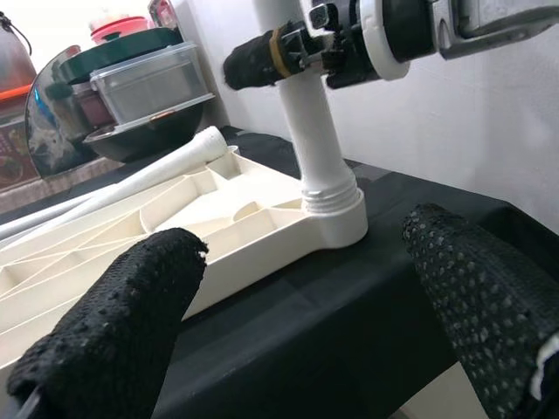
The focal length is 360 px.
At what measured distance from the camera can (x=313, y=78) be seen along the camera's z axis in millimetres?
249

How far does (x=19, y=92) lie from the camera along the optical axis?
3.232ft

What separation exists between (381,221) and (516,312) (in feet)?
0.856

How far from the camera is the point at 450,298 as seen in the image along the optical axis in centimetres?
7.9

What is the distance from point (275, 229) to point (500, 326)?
0.851 ft

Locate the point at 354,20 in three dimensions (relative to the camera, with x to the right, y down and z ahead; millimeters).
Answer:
(39, -102, 189)

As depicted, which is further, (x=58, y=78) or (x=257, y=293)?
(x=58, y=78)

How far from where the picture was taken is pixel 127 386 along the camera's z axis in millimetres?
62

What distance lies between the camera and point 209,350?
231 millimetres

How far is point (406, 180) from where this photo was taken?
382 millimetres

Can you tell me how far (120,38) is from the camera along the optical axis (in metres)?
0.795

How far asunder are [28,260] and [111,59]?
0.586 meters

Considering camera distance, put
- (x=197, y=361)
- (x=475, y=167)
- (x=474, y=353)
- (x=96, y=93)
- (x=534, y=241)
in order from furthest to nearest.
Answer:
(x=96, y=93), (x=475, y=167), (x=534, y=241), (x=197, y=361), (x=474, y=353)

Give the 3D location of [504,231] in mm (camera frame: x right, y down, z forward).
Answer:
(181, 18, 286)

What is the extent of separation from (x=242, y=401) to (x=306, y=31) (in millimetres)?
227

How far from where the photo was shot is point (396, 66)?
0.192 meters

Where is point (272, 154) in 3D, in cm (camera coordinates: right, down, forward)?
(-1.5, -9.4, 60.8)

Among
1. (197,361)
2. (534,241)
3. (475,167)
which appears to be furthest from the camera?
(475,167)

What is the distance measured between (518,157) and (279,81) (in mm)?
232

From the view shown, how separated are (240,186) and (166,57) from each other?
0.540 metres

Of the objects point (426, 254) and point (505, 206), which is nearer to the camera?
point (426, 254)

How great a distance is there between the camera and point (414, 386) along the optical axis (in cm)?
26.6

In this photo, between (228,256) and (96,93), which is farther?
(96,93)
